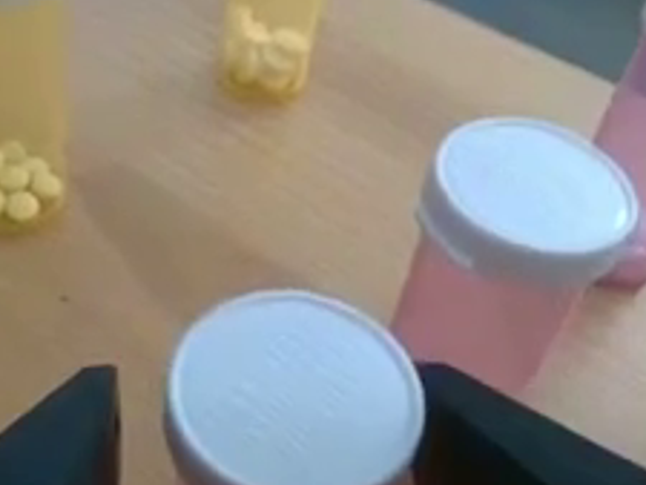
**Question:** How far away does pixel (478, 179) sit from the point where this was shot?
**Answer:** 12.5 centimeters

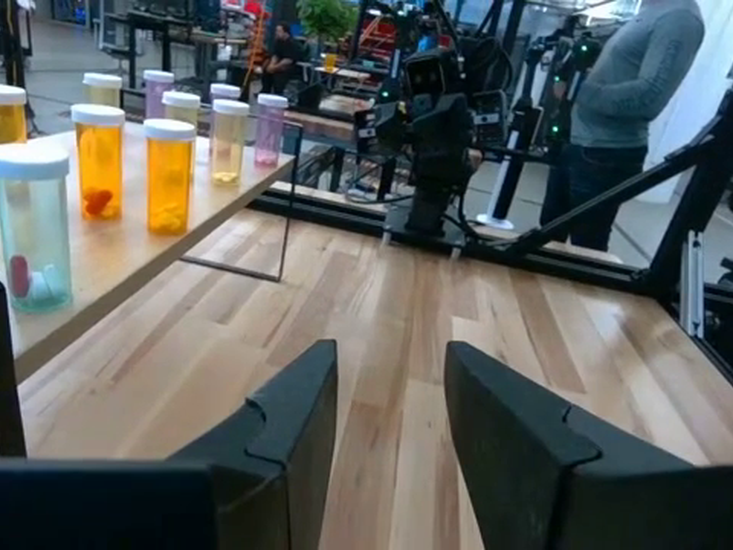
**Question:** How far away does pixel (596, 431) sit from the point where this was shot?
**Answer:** 6.8 centimeters

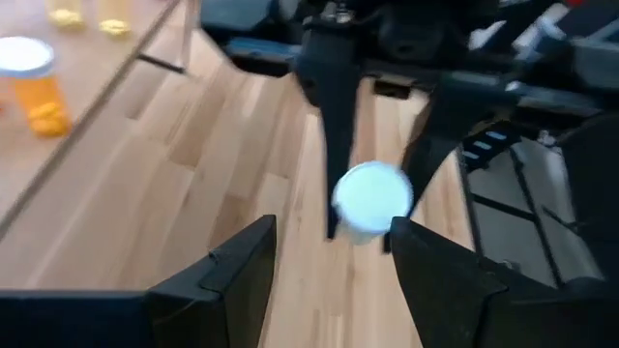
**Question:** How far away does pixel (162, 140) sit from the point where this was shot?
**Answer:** 39.9 centimeters

